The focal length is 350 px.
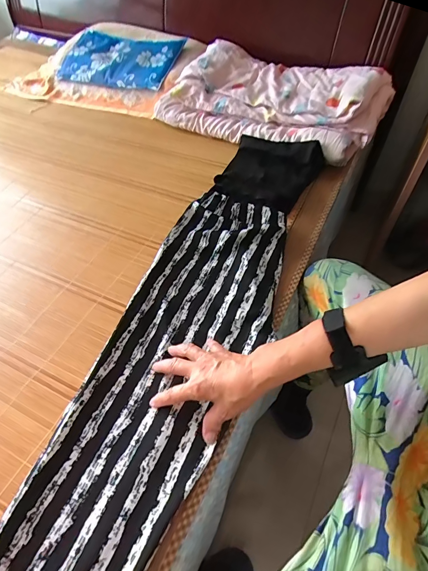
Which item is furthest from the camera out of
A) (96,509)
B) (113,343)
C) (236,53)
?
(236,53)

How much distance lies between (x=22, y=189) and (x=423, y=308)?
86.3 cm

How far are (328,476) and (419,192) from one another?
100.7cm

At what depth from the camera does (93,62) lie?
105.0 cm

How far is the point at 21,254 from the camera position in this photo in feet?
2.241

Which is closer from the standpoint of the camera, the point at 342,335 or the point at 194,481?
the point at 342,335

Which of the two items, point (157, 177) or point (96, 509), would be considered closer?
point (96, 509)

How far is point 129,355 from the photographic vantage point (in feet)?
1.744

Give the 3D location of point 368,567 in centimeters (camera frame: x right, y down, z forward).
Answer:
(15.2, 27.6, 33.9)

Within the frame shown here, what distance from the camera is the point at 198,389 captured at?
42.8 centimetres

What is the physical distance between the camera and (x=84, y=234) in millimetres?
709

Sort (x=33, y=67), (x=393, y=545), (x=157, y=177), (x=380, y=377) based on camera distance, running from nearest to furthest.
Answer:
(x=393, y=545)
(x=380, y=377)
(x=157, y=177)
(x=33, y=67)

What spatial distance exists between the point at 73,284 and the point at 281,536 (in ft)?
3.912

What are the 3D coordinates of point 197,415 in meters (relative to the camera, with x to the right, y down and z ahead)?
(-0.023, 0.180, 0.481)

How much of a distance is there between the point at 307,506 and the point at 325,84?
1334 mm

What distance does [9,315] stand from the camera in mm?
594

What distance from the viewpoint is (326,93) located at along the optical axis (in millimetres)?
781

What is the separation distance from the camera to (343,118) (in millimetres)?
722

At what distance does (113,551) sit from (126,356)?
0.779ft

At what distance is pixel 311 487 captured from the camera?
123.9cm

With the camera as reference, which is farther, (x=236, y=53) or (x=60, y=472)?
(x=236, y=53)

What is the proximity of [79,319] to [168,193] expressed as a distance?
1.150 ft

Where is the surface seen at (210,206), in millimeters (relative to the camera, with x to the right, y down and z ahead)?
(-6, -152, 664)
